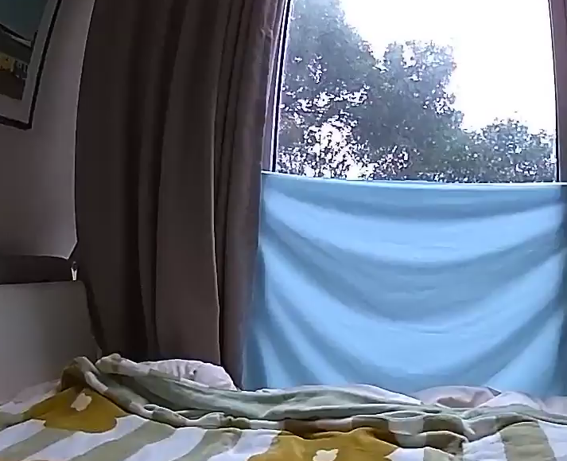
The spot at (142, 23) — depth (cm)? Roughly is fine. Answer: 145 centimetres, roughly.
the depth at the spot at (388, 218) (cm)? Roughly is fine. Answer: Somewhere near 136 centimetres.
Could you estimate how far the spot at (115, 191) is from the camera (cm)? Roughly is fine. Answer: Depth: 141 centimetres.
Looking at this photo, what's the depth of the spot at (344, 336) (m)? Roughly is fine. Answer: 1.35 metres, roughly.
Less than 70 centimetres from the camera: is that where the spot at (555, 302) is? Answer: No.
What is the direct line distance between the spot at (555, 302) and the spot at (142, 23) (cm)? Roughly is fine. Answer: About 152 centimetres apart.
